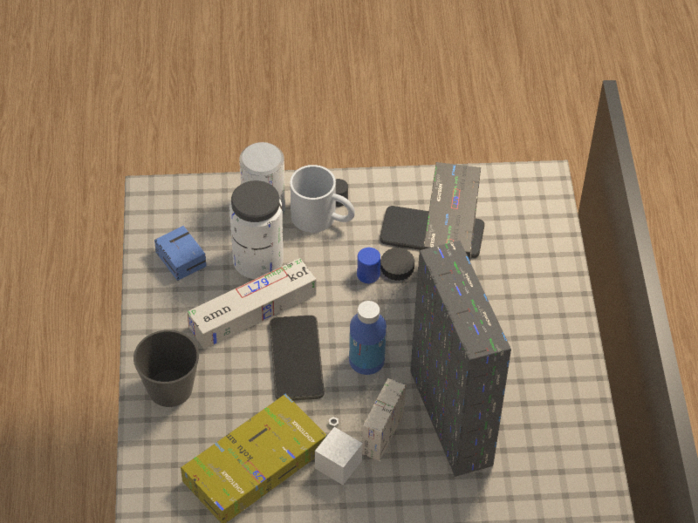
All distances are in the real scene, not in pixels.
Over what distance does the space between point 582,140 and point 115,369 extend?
1.08 m

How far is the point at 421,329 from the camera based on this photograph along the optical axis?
2.30 meters

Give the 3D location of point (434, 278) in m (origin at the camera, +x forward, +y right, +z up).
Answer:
(2.181, 0.110, -0.022)

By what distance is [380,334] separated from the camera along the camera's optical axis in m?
2.36

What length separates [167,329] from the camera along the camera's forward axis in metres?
2.47

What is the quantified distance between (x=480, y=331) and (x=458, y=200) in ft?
0.90

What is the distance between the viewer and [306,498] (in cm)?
230.1

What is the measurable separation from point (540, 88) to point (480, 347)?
1590 mm

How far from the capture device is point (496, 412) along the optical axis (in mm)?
2225

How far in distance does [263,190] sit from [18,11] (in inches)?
58.87

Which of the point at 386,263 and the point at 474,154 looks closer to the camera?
the point at 386,263

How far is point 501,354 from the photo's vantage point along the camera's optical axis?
2117 mm

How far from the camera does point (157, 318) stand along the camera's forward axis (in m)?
2.48

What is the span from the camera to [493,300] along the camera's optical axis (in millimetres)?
2511

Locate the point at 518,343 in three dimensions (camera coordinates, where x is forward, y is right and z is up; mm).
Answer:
(2463, 246, -119)

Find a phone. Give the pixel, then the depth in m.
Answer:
[297, 357], 2.433 m

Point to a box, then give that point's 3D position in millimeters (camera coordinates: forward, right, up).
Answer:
(180, 253), at (2517, -250, 12)

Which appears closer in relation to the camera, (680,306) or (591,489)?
(591,489)

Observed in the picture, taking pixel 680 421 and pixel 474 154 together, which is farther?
pixel 474 154
